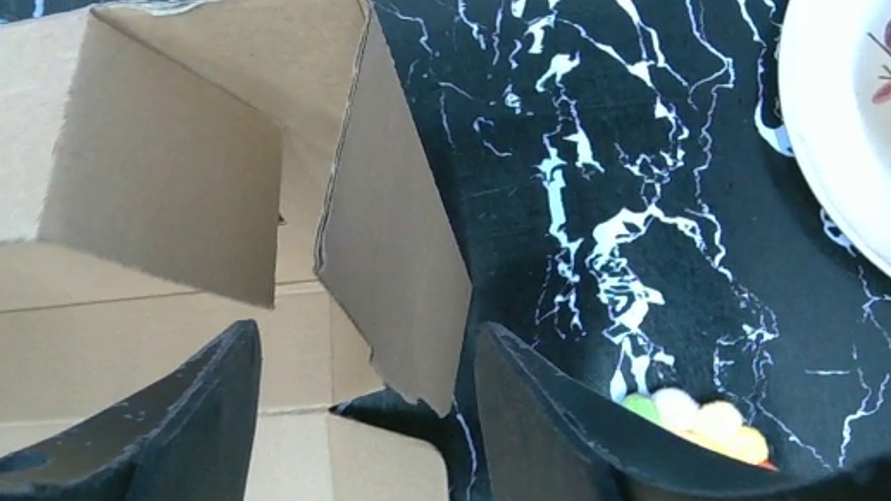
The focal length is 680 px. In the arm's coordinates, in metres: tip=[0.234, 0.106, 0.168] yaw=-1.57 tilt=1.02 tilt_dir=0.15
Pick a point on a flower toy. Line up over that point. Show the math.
Flower toy: at (714, 426)
Where the gripper would land: (442, 341)
Offset right in the image ≈ 0.101 m
Offset up in the image ≈ -0.034 m
Image right, in the arm's axes = (cos(yaw), sin(yaw)) = (cos(-1.57), sin(-1.57)) = (0.001, -1.000)
Image up, in the arm's axes = (-sin(yaw), cos(yaw)) = (1.000, 0.001)
Move = offset right · image right + offset up · image up = 0.101 · (0.001, -1.000) + (-0.034) · (1.000, 0.001) = (-0.034, -0.101) m
Target = tip + move = (0.234, 0.106) + (-0.034, -0.101) = (0.200, 0.005) m
Distance to move = √((-0.034)² + (-0.101)²) = 0.107 m
Lined up already (within 0.02 m)? 0.107 ≥ 0.02, so no
